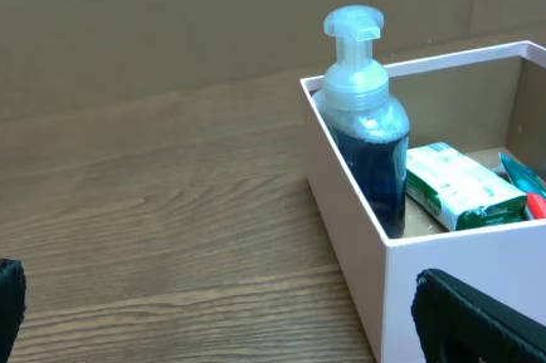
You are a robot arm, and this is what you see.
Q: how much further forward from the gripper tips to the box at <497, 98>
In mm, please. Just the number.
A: 256
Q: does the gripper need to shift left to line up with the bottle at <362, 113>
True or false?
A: false
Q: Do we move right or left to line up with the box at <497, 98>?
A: right
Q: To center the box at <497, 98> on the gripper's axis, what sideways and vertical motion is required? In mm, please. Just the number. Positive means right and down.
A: (238, 48)
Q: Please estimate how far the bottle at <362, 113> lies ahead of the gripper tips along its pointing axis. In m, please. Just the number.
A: 0.172
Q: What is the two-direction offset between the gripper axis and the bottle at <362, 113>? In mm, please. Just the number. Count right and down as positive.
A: (93, 28)
